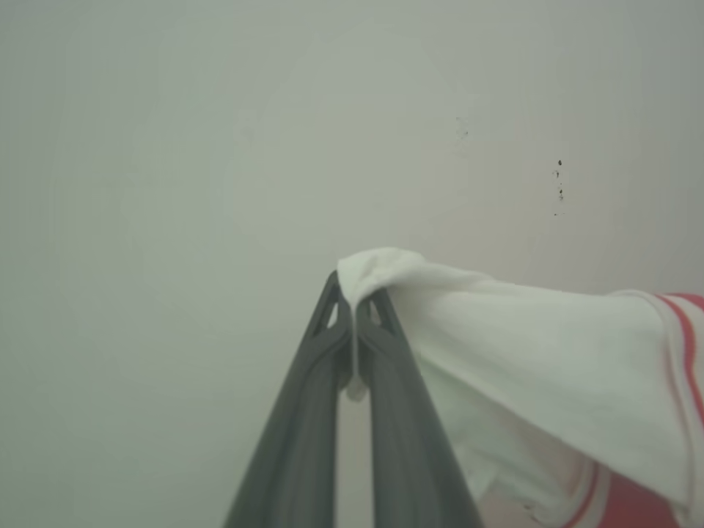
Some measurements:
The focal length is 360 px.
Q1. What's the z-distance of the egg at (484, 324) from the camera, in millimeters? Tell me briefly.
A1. I don't see an egg.

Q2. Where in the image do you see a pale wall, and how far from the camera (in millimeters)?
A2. (125, 184), 291 millimetres

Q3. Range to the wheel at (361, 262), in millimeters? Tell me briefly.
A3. I don't see a wheel.

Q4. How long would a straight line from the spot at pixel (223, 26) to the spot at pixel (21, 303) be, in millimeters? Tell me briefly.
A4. About 319 millimetres.

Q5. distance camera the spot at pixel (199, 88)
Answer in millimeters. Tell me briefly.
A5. 342 millimetres from the camera.

